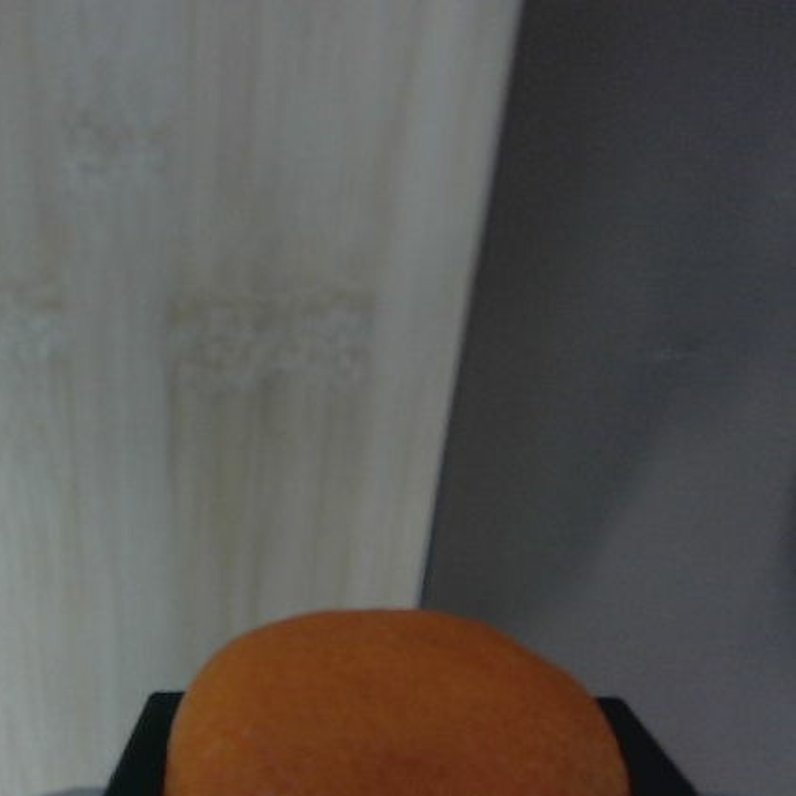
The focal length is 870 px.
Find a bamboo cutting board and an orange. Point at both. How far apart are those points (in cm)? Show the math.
Bamboo cutting board: pixel (75, 291), depth ≈ 16.9 cm
Orange: pixel (364, 753), depth ≈ 11.5 cm
Offset in the image plane ≈ 8.8 cm
Depth offset = 16.9 − 11.5 = 5.4 cm
Distance = √(offset in the image plane² + depth offset²) = √(8.8² + 5.4²) = 10.3 cm
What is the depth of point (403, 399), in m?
0.18
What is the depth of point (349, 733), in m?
0.12
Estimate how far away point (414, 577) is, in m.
0.20
